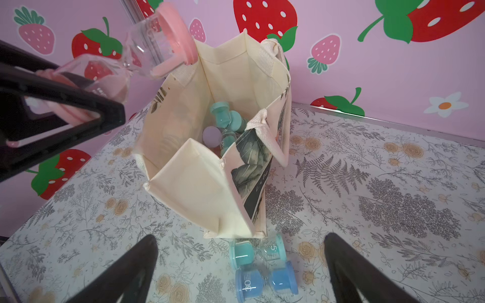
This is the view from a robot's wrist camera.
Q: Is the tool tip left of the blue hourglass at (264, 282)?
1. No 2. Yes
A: 2
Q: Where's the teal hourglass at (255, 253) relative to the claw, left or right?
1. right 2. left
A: 1
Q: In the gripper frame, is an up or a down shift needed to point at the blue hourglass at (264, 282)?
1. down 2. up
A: 1
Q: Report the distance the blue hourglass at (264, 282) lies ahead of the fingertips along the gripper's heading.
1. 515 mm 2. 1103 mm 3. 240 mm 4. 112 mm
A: 4
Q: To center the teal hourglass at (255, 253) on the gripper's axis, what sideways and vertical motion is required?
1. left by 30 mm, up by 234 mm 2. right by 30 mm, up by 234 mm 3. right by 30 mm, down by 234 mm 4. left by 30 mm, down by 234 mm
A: 3
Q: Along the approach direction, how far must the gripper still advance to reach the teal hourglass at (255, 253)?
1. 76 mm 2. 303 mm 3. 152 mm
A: 3
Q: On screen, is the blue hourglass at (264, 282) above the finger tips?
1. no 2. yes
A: 1
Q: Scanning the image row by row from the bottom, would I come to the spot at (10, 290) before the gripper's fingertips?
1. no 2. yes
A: 2
